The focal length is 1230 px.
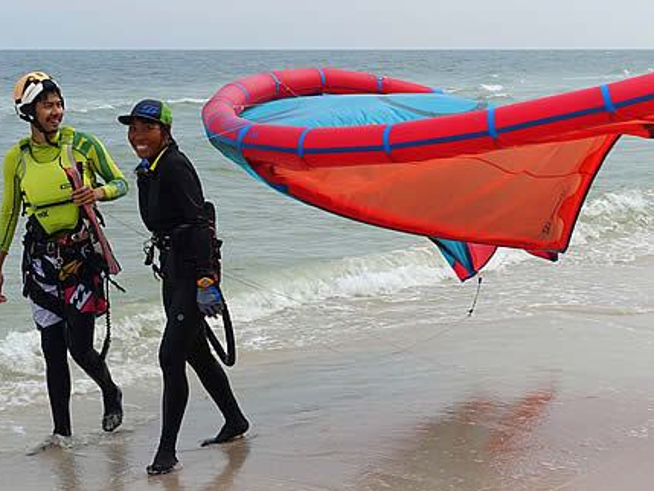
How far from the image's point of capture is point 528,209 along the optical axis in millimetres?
6437

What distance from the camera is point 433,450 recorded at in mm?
5417

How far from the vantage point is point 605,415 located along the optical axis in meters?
5.79

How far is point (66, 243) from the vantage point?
17.4ft

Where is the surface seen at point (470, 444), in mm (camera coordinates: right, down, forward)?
(638, 886, 5463)

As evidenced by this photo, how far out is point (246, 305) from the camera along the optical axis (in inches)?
369

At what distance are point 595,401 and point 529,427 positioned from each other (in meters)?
0.55

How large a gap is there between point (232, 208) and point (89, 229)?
362 inches

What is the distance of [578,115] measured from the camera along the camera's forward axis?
4508 mm

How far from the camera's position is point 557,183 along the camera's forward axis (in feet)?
21.0

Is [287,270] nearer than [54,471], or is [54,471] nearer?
[54,471]

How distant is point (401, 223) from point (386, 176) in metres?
0.24

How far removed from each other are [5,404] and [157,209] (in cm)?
238

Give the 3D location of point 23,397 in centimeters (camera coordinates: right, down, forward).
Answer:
(-168, 84, 695)

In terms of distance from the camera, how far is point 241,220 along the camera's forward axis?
13654mm

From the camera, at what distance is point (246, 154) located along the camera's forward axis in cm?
525

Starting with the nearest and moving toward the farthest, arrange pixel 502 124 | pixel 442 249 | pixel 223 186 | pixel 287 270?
1. pixel 502 124
2. pixel 442 249
3. pixel 287 270
4. pixel 223 186

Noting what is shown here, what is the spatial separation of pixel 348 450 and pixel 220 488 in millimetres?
676

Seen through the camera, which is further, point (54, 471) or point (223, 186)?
point (223, 186)

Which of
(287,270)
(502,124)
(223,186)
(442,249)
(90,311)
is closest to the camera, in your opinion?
(502,124)

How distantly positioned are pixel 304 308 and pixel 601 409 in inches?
145

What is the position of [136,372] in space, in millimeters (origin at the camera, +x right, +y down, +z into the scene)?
(-1133, 758, 7411)

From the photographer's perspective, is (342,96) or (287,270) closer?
(342,96)
